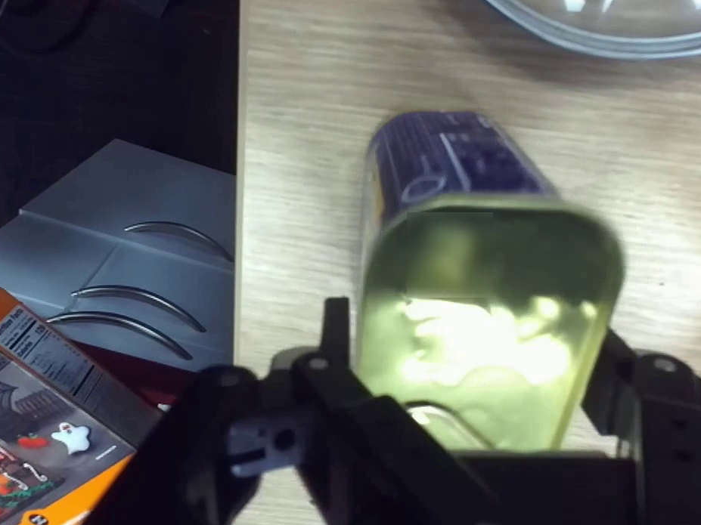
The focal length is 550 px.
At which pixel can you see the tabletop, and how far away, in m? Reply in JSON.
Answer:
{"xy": [297, 177], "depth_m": 0.195}

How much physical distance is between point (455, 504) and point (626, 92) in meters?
0.156

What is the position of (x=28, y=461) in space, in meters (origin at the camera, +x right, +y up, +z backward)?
(-0.273, -0.169, -0.474)

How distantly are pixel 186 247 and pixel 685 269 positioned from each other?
2.038 feet

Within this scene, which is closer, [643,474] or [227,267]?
[643,474]

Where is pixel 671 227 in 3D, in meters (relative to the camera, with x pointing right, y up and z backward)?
(0.117, 0.013, -0.201)

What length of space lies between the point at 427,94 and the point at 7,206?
1.074 metres

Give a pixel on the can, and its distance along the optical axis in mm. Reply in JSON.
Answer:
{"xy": [486, 274], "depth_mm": 116}

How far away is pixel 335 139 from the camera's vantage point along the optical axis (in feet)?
0.617

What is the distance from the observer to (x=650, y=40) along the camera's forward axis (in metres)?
0.168

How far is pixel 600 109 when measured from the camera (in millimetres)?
181

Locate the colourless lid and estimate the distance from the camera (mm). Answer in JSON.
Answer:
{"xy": [637, 46], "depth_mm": 168}

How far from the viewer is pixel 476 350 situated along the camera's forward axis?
12.4 centimetres

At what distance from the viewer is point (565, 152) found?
0.618ft

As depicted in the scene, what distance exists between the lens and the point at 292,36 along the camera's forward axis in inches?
6.80

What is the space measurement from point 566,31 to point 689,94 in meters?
0.048

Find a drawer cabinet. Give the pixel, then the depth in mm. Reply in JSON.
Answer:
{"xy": [47, 248], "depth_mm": 645}

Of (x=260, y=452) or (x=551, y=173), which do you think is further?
(x=551, y=173)

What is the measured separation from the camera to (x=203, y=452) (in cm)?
9.3

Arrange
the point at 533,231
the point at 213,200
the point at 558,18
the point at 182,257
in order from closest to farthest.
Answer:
the point at 533,231
the point at 558,18
the point at 182,257
the point at 213,200

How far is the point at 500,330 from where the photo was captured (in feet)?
0.399
